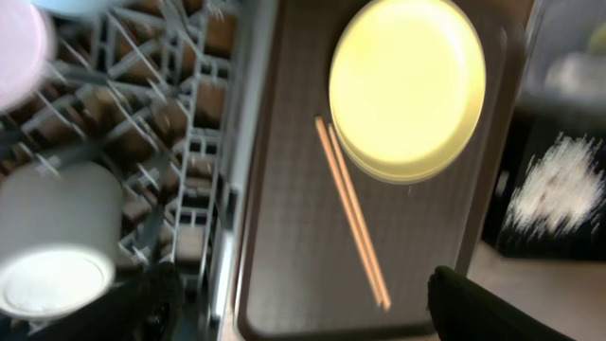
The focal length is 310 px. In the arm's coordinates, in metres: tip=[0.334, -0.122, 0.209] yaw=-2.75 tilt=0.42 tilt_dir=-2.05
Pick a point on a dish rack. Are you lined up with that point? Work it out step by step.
Dish rack: at (144, 103)
Going straight down, the gripper lands at: (246, 189)
Gap right in the picture ~ -0.070 m
Gap up in the picture ~ 0.057 m
Picture right, in the arm's axes = (cos(yaw), sin(yaw)) = (cos(-2.75), sin(-2.75)) = (-0.924, -0.382)
Picture up, in the arm's axes = (-sin(yaw), cos(yaw)) = (0.382, -0.924)
Move = gap right * picture right + gap up * picture up = -0.070 * (-0.924, -0.382) + 0.057 * (0.382, -0.924) = (0.086, -0.026) m
Target = tip + move = (0.334, -0.122) + (0.086, -0.026) = (0.420, -0.148) m
Distance to move = sqrt(0.086**2 + (-0.026)**2) = 0.090 m
Lined up (within 0.02 m)? 0.090 >= 0.02, so no
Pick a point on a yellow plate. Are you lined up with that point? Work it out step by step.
Yellow plate: at (407, 85)
Going straight down, the gripper lands at: (246, 189)
Gap right in the picture ~ 0.187 m
Gap up in the picture ~ 0.080 m
Picture right, in the arm's axes = (cos(yaw), sin(yaw)) = (cos(-2.75), sin(-2.75)) = (-0.924, -0.382)
Picture up, in the arm's axes = (-sin(yaw), cos(yaw)) = (0.382, -0.924)
Move = gap right * picture right + gap up * picture up = 0.187 * (-0.924, -0.382) + 0.080 * (0.382, -0.924) = (-0.142, -0.145) m
Target = tip + move = (0.334, -0.122) + (-0.142, -0.145) = (0.192, -0.267) m
Distance to move = sqrt((-0.142)**2 + (-0.145)**2) = 0.203 m
Lined up (within 0.02 m)? 0.203 >= 0.02, so no
